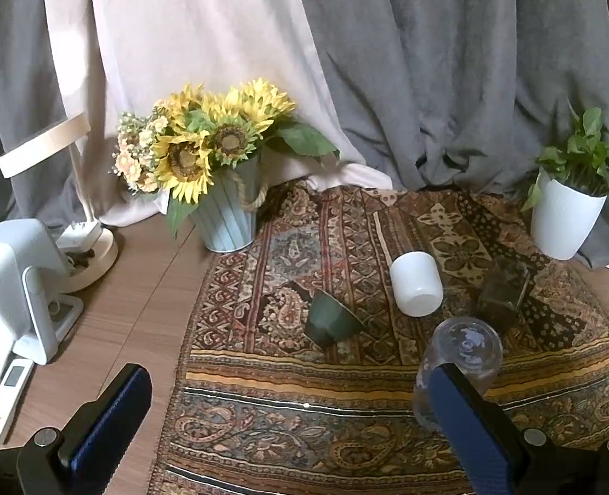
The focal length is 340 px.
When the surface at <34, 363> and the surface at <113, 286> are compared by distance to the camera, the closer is the surface at <34, 363>.
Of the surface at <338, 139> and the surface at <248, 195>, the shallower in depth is the surface at <248, 195>.
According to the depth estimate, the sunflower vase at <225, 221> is 52.6 centimetres from the camera.
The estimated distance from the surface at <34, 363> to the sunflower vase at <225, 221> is 39.7 centimetres.
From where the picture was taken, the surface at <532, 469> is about 5.1 centimetres away.
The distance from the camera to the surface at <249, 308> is 46.1 centimetres.
